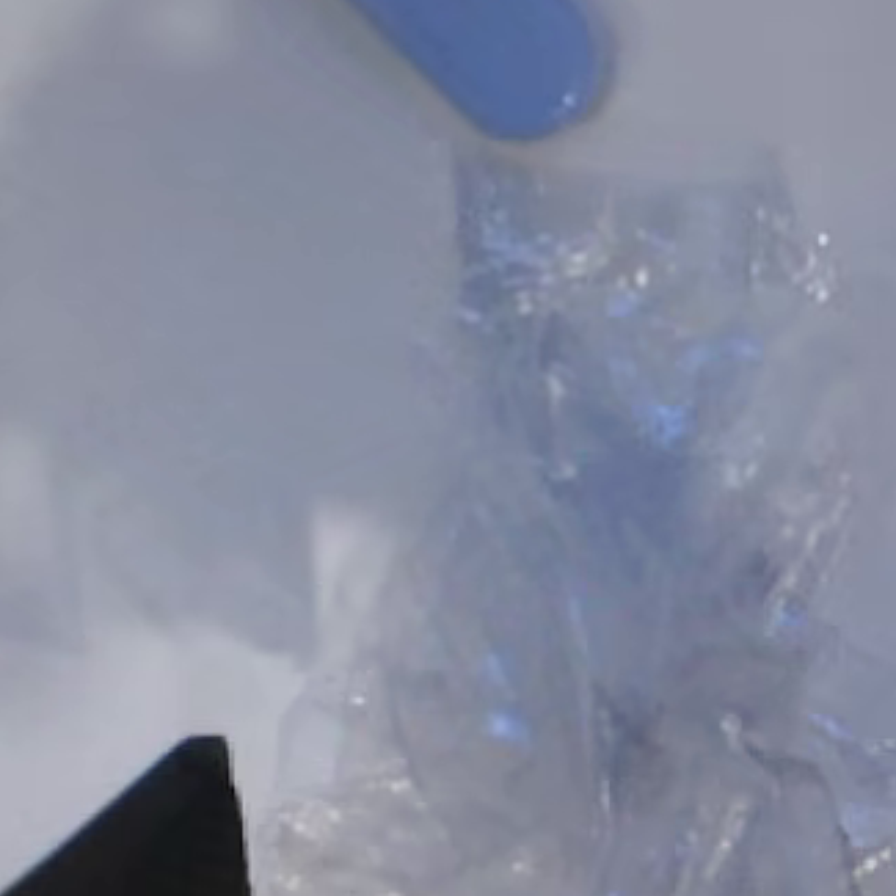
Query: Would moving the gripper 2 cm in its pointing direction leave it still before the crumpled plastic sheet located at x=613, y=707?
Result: Yes.
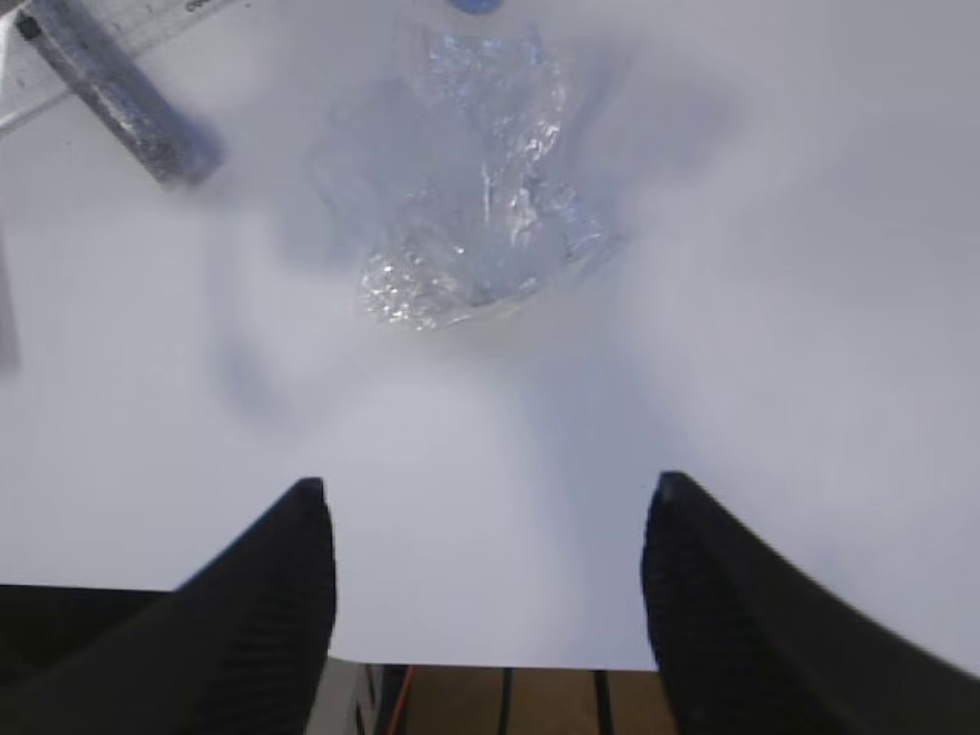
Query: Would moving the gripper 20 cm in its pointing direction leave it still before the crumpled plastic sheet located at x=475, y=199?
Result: No.
